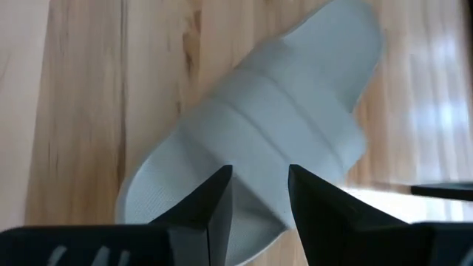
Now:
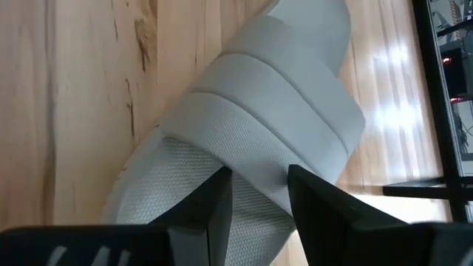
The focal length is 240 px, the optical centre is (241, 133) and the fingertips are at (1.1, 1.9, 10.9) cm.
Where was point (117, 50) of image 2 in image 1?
[169, 61]
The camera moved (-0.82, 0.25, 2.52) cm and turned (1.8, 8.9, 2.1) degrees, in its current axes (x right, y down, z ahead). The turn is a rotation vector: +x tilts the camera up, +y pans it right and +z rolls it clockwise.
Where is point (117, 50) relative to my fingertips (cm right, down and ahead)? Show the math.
Match in image 1: (169, 61)
Lens distortion: small
With the camera's turn undone = (169, 61) rotated by (-1.8, -8.9, -2.1) degrees = (124, 68)
Parallax in y = 68 - 50 = 18 px
Pixels from centre = 68 - 133 = -65 px
Depth = (focal length × move down - pixels from centre × move ahead) / parallax = (240 × 0.25 - (-65) × 2.52) / 18 = (60 - (-163.8)) / 18 = 223.8 / 18 = 12.4 cm
Right of the camera = (x - centre x) × depth / focal length = (117 - 241) × 12.4 / 240 = -6.4 cm
Down from the camera = (y - centre y) × depth / focal length = (50 - 133) × 12.4 / 240 = -4.3 cm
Offset = (right, down, depth) - fingertips = (-6.4, -4.3, 12.4) - (1.1, 1.9, 10.9) = (-7.5, -6.2, 1.5) cm
Between the fingers? no
